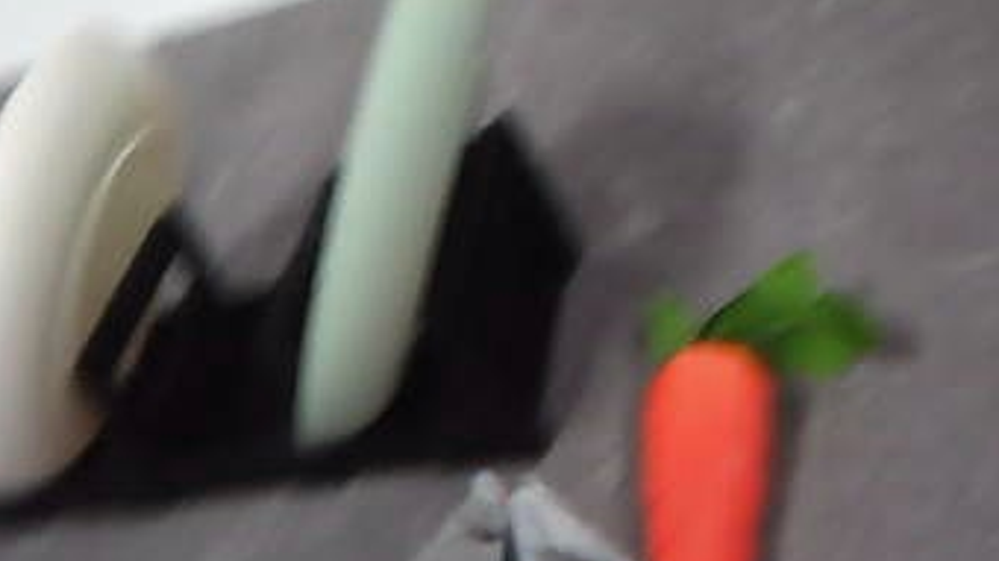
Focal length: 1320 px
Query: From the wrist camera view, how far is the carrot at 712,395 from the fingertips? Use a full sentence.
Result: Right now, the carrot at 712,395 is 29.3 cm from the gripper tips.
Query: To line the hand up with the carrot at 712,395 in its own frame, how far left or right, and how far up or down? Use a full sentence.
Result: The sideways and vertical offset from the gripper's axis to the carrot at 712,395 is 6.4 cm to the right and 11.7 cm down.
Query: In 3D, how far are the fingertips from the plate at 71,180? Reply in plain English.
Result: Straight-line range from the fingertips to the plate at 71,180: 36.3 cm.
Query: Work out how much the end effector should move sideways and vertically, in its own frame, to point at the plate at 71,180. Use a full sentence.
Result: In the gripper's frame, pointing the fingers straight at the plate at 71,180 calls for a shift of 15.1 cm to the left and 6.6 cm down.
